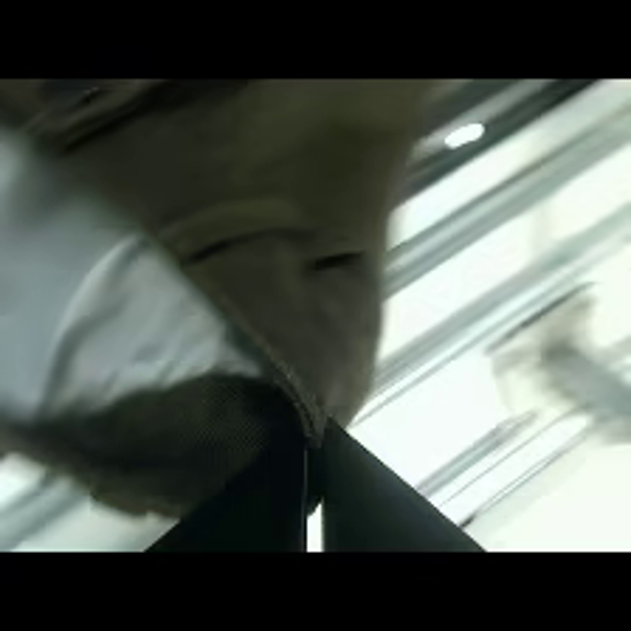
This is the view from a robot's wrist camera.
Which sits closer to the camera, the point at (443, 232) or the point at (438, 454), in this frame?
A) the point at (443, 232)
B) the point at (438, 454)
A)
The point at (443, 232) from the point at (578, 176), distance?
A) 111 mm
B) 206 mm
A)
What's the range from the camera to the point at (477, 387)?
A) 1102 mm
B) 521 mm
B)
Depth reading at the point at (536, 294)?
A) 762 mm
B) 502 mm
B)
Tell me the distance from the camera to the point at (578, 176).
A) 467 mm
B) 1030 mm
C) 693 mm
A)
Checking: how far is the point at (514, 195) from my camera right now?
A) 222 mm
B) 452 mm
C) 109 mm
B)
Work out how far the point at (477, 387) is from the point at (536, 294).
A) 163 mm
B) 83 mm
B)
